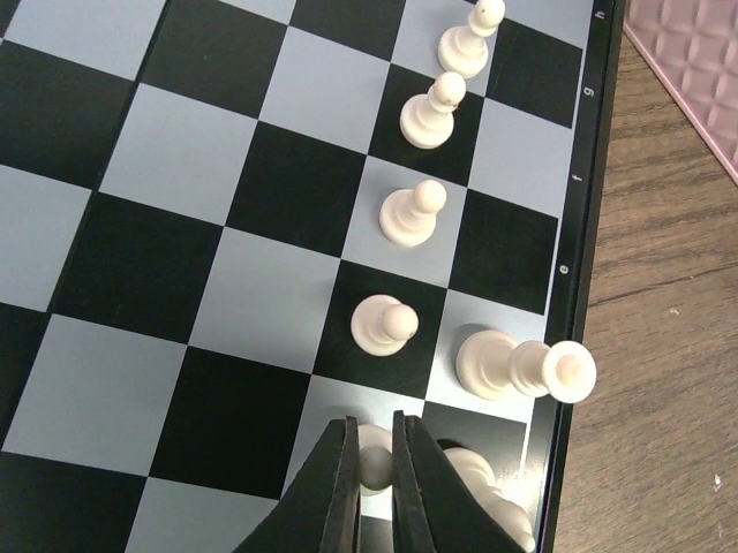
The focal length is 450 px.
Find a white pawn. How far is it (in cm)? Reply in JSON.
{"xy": [427, 118], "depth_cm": 12.6}
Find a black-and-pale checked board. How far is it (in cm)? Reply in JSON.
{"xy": [203, 152], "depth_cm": 11.9}
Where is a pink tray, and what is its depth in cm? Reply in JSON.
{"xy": [685, 39], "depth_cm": 16.6}
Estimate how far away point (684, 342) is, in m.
0.165
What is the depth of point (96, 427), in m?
0.104
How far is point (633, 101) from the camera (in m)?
0.176
